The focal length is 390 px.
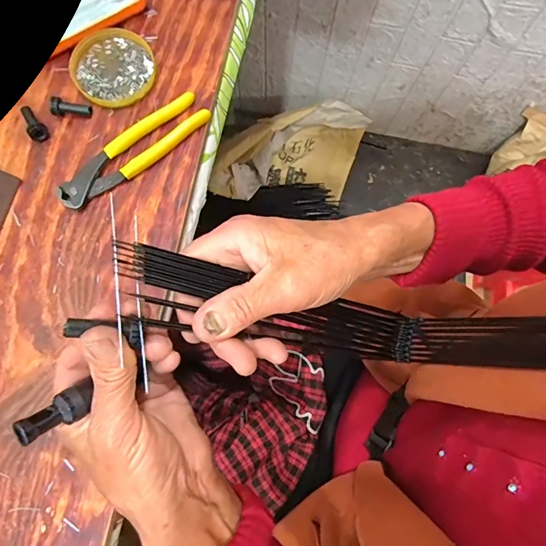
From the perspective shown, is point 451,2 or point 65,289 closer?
point 65,289

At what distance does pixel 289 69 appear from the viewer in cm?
104.9

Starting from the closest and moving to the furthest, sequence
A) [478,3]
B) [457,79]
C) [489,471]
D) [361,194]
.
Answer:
[489,471], [478,3], [457,79], [361,194]

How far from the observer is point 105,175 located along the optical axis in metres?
0.382

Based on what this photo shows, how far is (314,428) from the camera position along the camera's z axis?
0.486m

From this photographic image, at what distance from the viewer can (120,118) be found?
0.402 meters

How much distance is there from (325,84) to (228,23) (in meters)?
0.713

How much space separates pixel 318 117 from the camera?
1134 millimetres

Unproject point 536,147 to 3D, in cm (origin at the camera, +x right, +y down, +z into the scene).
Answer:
(70.0, -33.2, 103.6)

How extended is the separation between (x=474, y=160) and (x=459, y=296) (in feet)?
3.246

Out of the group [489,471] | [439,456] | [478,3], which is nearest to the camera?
[489,471]

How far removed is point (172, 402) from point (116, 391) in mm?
61

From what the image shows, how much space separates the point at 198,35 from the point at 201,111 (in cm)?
10.3

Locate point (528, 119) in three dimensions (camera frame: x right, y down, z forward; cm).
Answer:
(67.2, -40.4, 102.6)

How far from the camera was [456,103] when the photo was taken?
104.5 cm

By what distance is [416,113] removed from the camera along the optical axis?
1123 mm

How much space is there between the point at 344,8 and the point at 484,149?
2.103ft

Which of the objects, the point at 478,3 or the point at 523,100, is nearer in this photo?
the point at 478,3

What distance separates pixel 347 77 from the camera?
1.035 m

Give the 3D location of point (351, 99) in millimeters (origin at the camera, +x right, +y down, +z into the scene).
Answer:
(223, -494, 1112)

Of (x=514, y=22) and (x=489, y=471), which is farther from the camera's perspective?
(x=514, y=22)

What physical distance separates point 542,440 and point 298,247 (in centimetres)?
15.2

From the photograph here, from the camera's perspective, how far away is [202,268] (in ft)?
0.765
